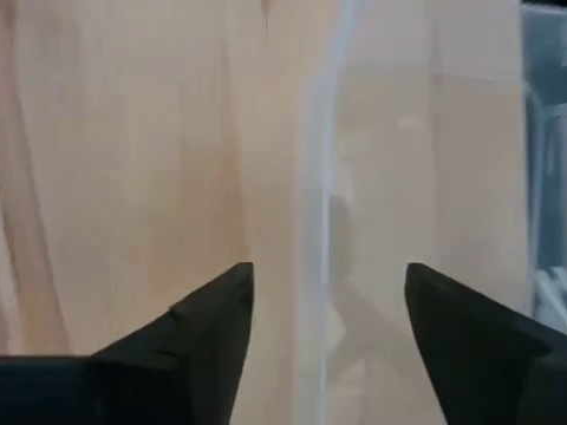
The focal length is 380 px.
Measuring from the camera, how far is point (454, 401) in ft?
0.258

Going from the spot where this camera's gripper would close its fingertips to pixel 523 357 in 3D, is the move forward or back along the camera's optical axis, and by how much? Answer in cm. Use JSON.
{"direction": "back", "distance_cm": 5.1}

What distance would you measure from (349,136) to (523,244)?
11.3 centimetres

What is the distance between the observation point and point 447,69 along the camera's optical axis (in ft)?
0.599

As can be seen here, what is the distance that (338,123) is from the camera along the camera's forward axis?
17.4 cm

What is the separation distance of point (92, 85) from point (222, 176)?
61mm

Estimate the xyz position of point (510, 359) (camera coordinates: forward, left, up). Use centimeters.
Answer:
(6.1, -3.8, -2.4)

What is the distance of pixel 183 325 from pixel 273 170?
0.111m

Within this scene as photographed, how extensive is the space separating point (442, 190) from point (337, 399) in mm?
117

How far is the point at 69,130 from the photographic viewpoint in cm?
15.3

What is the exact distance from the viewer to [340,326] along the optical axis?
186 mm

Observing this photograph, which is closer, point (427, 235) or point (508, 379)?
point (508, 379)

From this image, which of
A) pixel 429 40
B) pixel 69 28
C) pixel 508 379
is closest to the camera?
pixel 508 379

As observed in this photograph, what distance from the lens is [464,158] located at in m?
0.188

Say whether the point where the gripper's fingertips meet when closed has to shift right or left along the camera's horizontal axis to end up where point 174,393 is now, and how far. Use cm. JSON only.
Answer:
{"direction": "left", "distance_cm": 3.1}

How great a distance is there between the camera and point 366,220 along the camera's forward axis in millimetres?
181

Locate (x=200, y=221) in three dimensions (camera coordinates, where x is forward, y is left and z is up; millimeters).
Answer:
(167, 36, -4)

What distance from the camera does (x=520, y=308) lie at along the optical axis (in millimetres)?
202

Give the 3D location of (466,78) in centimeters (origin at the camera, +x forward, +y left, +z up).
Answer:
(18.4, -9.0, 6.6)

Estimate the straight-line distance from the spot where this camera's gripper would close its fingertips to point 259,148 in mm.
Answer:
81

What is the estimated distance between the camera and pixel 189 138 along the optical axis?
0.162 m

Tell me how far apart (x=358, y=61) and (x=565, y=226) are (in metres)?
0.144

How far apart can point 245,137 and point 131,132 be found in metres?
0.046

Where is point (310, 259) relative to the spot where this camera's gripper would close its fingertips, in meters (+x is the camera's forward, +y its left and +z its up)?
(0.070, 0.003, -0.002)

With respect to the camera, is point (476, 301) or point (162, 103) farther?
point (162, 103)

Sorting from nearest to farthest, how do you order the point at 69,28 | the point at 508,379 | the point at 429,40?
1. the point at 508,379
2. the point at 69,28
3. the point at 429,40
